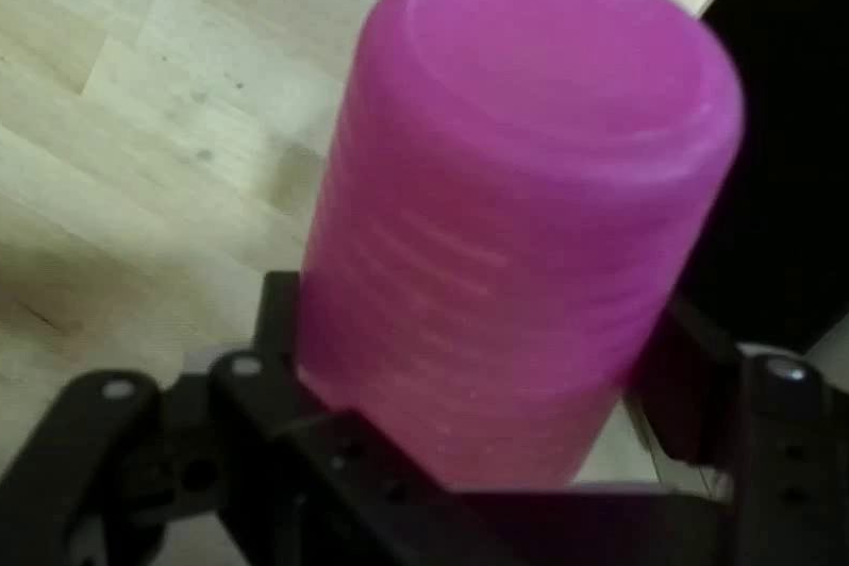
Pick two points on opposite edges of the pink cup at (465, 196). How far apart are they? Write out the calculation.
Real size: about 6.1 cm
Edge pixels: (335, 134), (669, 293)
Size in the image = sqrt((669 - 335)^2 + (293 - 134)^2) = 370 px
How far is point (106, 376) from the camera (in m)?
0.114
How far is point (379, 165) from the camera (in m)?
0.121
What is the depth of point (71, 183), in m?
0.261
